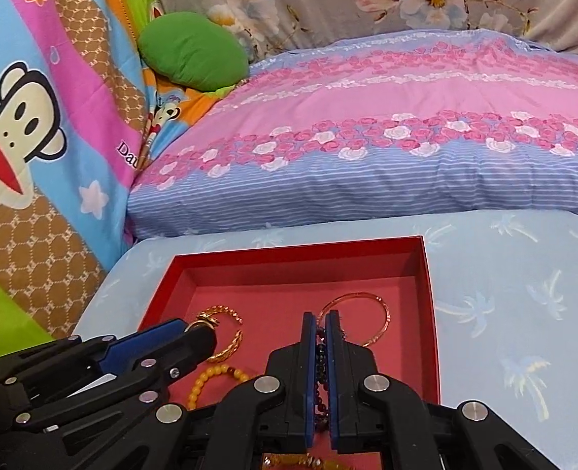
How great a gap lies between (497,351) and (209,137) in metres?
0.57

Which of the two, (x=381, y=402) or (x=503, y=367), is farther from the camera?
(x=503, y=367)

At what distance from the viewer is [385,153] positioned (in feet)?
1.20

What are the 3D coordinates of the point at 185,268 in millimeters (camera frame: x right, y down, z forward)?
(-108, 34, 316)

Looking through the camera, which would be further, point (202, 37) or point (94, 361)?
point (202, 37)

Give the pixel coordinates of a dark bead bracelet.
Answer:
(320, 361)

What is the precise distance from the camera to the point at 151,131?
0.61 meters

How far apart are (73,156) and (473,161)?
56.2cm

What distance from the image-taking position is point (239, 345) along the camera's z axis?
264 mm

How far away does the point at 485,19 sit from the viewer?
69.0 cm

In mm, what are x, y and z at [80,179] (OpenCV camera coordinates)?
(-331, -88, 411)

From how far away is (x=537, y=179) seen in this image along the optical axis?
0.27 metres

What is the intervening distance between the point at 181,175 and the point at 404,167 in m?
0.34

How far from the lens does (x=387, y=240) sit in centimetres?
24.0

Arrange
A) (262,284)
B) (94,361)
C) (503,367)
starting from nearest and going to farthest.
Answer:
(94,361) < (503,367) < (262,284)

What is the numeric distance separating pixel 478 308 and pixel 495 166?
17.8 centimetres

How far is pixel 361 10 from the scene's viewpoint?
2.653 ft

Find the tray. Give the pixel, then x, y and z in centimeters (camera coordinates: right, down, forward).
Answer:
[427,310], at (9.4, 5.2, 19.7)

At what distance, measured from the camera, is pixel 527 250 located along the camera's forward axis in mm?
234
